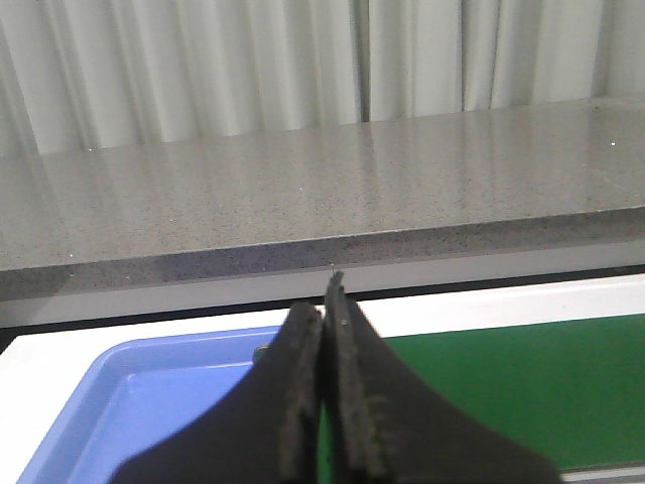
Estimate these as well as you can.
Q1. Distance from camera: which is greater, the spot at column 69, row 220 or the spot at column 245, row 115?
A1. The spot at column 245, row 115

Q2. Distance from camera: which is greater, the spot at column 236, row 461 or the spot at column 431, row 19?
A2. The spot at column 431, row 19

Q3. Distance from camera: which is greater, the spot at column 625, row 417 or the spot at column 250, row 444?
A3. The spot at column 625, row 417

Q4. Report the depth value at the spot at column 435, row 309. A rough figure will do.
A4. About 61 cm

Q5. The spot at column 69, row 220 from the spot at column 431, row 19, distance? A rough figure will do.
A5. About 84 cm

